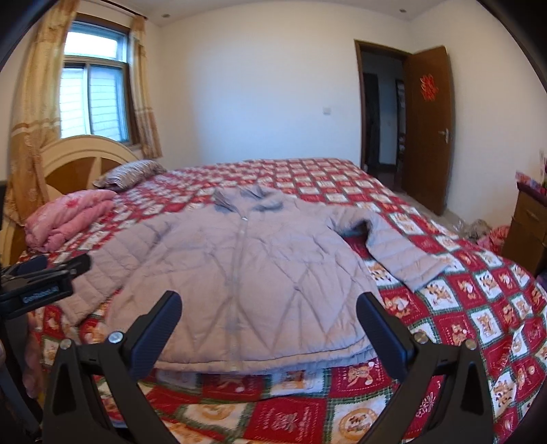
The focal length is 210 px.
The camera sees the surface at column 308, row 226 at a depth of 51 centimeters.
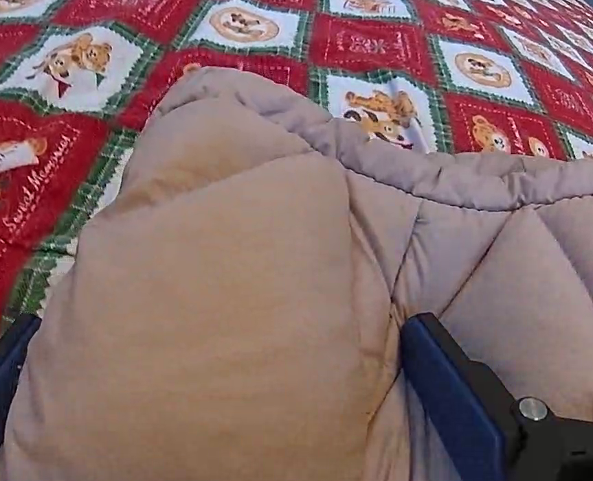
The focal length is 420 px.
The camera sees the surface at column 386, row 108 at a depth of 24 centimeters.
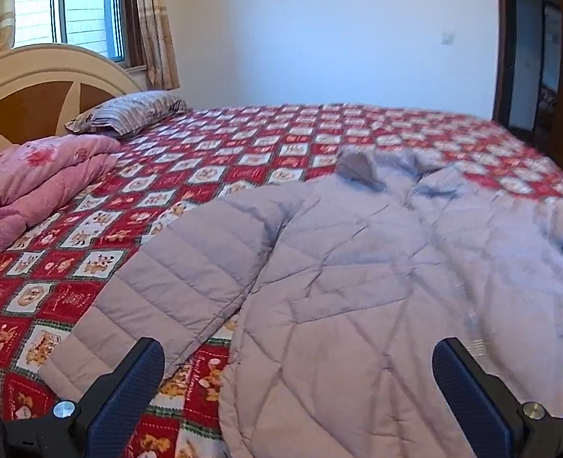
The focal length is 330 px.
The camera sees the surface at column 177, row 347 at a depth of 33 centimeters.
